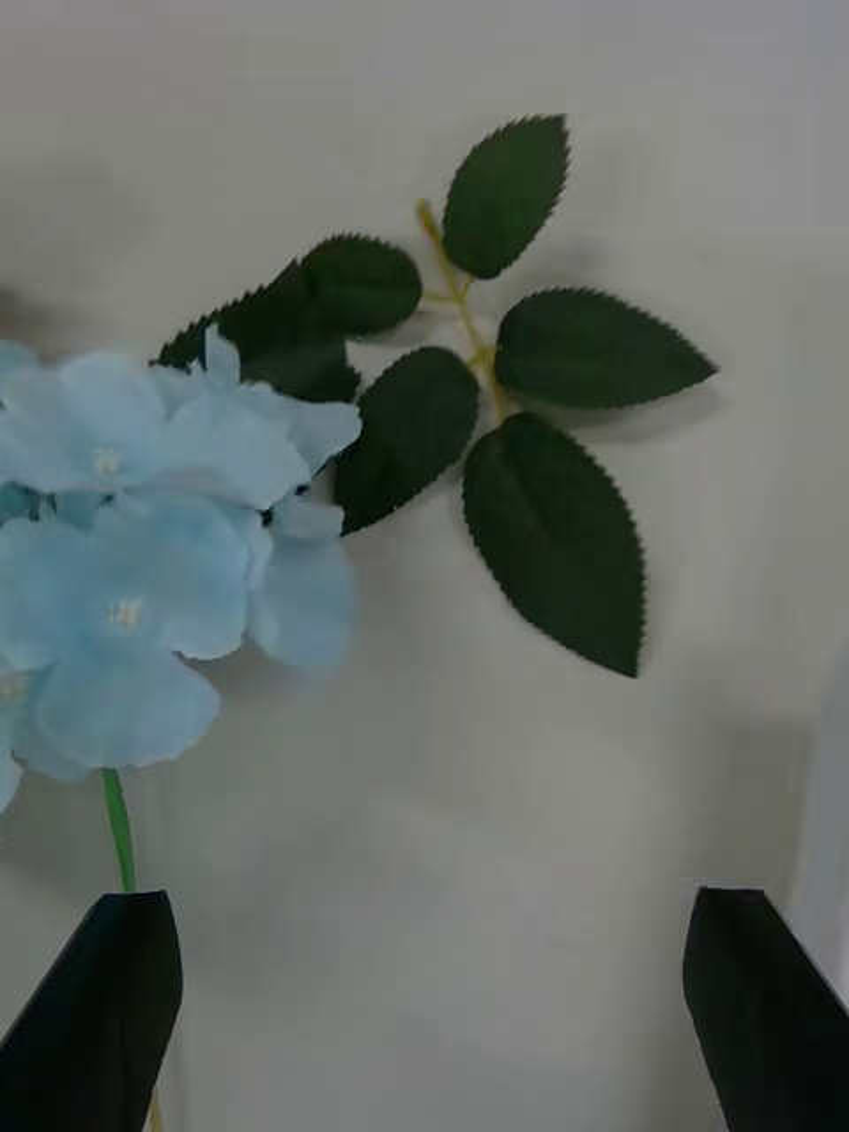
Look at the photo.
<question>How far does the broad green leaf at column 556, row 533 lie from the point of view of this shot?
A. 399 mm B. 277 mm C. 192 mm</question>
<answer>C</answer>
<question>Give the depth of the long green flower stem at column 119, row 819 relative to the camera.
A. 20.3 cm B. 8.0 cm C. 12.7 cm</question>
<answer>A</answer>
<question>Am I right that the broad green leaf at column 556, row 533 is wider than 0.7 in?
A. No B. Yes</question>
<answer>B</answer>
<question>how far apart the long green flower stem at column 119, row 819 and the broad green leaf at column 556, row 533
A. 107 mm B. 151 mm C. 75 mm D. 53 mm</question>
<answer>B</answer>
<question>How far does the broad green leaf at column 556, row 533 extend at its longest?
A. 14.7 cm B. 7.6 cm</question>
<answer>B</answer>
